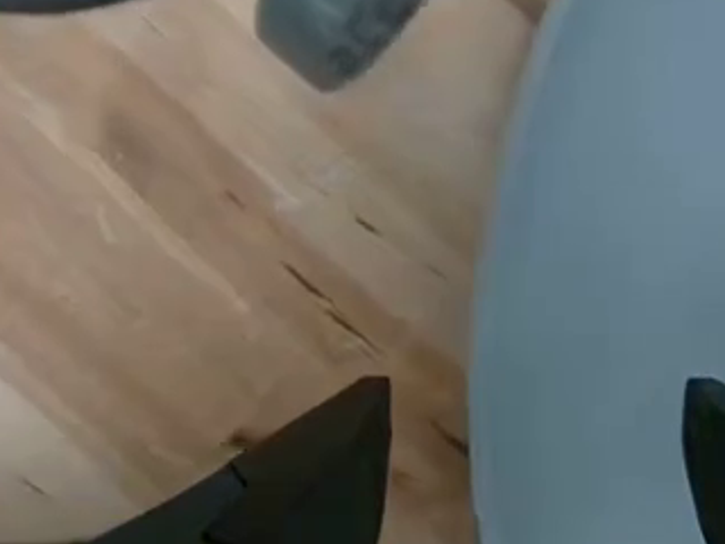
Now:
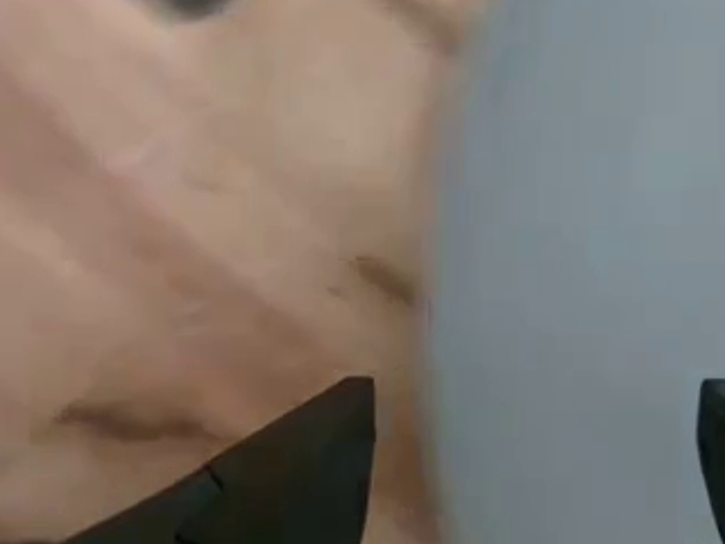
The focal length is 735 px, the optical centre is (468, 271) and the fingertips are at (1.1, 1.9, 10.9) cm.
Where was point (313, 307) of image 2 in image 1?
[459, 344]
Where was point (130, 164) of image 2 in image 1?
[301, 205]
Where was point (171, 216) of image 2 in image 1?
[336, 257]
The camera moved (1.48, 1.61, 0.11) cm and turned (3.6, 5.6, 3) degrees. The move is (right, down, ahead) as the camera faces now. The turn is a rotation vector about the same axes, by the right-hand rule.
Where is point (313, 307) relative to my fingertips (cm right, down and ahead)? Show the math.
Same point in image 1: (459, 344)
Lens distortion: small
Corrected for the turn = (459, 344) rotated by (-3.6, -5.6, -3) degrees = (392, 394)
Shift in y = 394 − 307 = 87 px
Pixels from centre = 394 − 271 = 123 px
Depth = (focal length × move down − pixels from centre × move ahead) ÷ shift = (735 × 1.61 − 123 × 0.11) ÷ 87 = (1183.35 − 13.53) ÷ 87 = 1169.82 ÷ 87 = 13.4 cm
Right of the camera = (x − centre x) × depth ÷ focal length = (313 − 468) × 13.4 ÷ 735 = -2.8 cm
Down from the camera = (y − centre y) × depth ÷ focal length = (307 − 271) × 13.4 ÷ 735 = 0.7 cm
Offset = (right, down, depth) − fingertips = (-2.8, 0.7, 13.4) − (1.1, 1.9, 10.9) = (-3.9, -1.2, 2.5) cm
Between the fingers? no
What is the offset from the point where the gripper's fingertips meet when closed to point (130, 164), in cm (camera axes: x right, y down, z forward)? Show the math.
Same point in image 1: (301, 205)
Lens distortion: small
Corrected for the turn = (301, 205) rotated by (-3.6, -5.6, -3) degrees = (222, 261)
Shift in y = 261 − 164 = 97 px
Pixels from centre = 261 − 271 = -10 px
Depth = (focal length × move down − pixels from centre × move ahead) ÷ shift = (735 × 1.61 − (-10) × 0.11) ÷ 97 = (1183.35 − (-1.1)) ÷ 97 = 1184.45 ÷ 97 = 12.2 cm
Right of the camera = (x − centre x) × depth ÷ focal length = (130 − 468) × 12.2 ÷ 735 = -5.6 cm
Down from the camera = (y − centre y) × depth ÷ focal length = (164 − 271) × 12.2 ÷ 735 = -1.8 cm
Offset = (right, down, depth) − fingertips = (-5.6, -1.8, 12.2) − (1.1, 1.9, 10.9) = (-6.7, -3.7, 1.3) cm
Between the fingers? no
